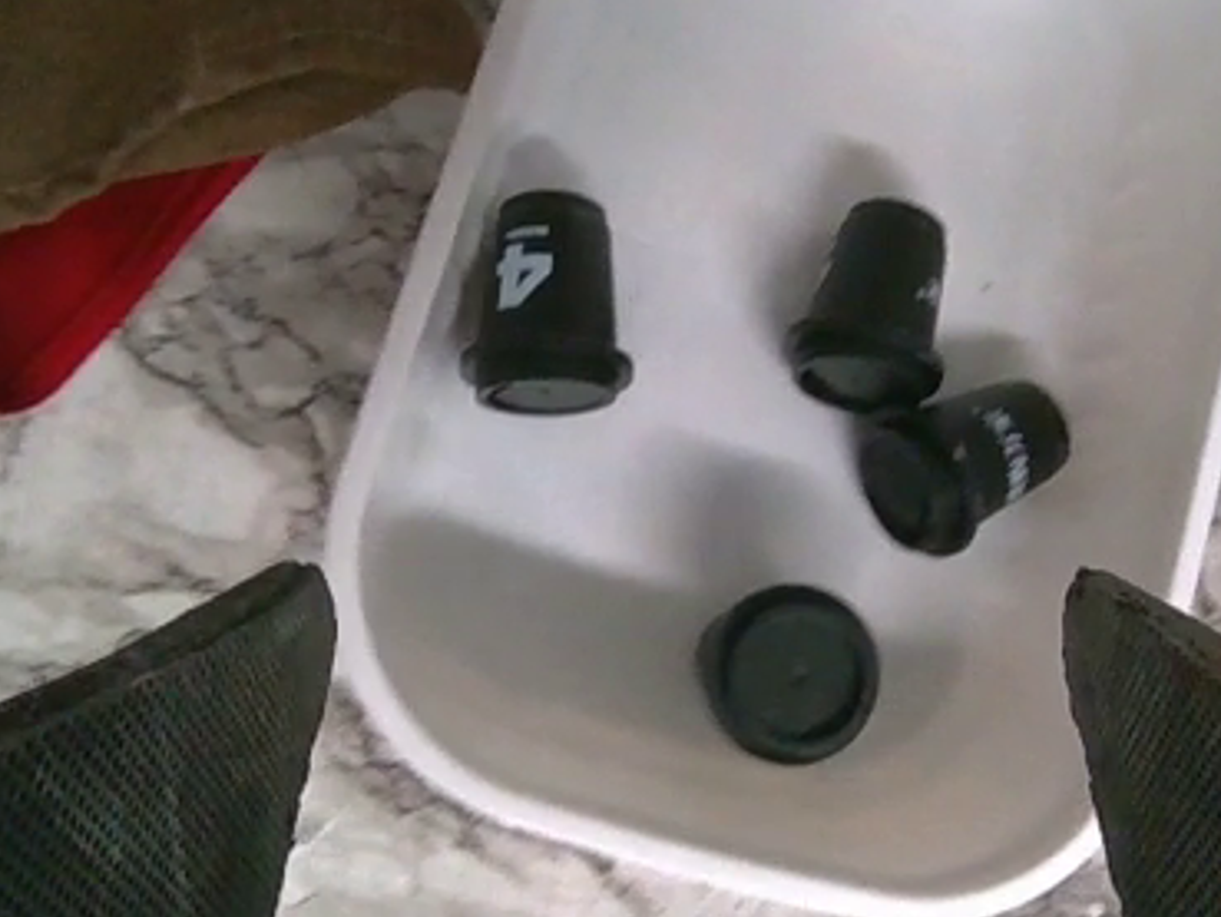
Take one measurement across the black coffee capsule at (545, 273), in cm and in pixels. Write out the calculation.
Physical span: about 4.7 cm
Endpoints: (545, 190), (545, 412)
Apparent span = 412 - 190 = 222 px
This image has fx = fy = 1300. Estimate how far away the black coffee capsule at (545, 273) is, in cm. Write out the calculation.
Distance from the camera = focal length * physical span / apparent span = 1300 * 4.7 / 222 = 27.5 cm
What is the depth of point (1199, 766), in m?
0.107
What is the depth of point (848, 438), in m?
0.306
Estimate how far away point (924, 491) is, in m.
0.280
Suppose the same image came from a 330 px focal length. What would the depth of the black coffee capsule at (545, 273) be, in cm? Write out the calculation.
Distance from the camera = focal length * physical span / apparent span = 330 * 4.7 / 222 = 7.0 cm
